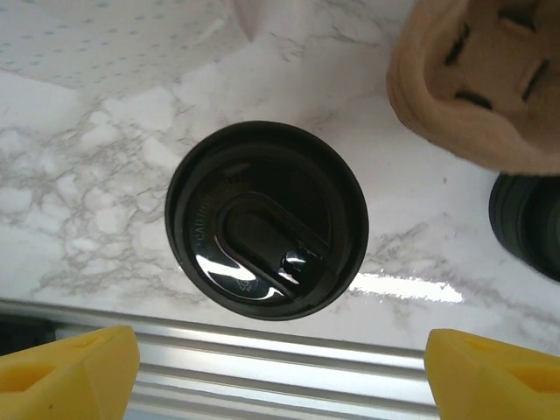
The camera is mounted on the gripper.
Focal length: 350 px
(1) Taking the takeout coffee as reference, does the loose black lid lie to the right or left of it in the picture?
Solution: Right.
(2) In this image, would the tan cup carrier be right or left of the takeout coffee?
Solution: Right.
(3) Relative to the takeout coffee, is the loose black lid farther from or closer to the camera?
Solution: Farther.
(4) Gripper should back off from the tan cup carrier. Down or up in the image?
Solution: Down.
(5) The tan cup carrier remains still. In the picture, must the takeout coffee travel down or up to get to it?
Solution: Up.
